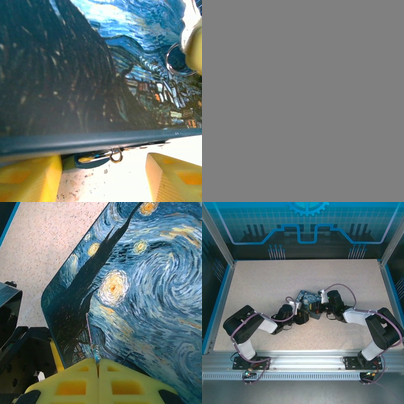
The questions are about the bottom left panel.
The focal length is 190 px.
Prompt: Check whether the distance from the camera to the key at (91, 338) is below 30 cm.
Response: yes

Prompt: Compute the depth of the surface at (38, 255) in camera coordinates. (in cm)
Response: Its depth is about 36.4 cm.

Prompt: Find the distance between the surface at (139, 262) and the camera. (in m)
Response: The depth is 0.114 m.

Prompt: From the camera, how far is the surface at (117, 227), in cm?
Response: 13.1 cm from the camera.

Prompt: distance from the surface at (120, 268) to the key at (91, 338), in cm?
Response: Roughly 4.9 cm.

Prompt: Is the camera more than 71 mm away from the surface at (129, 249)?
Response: yes

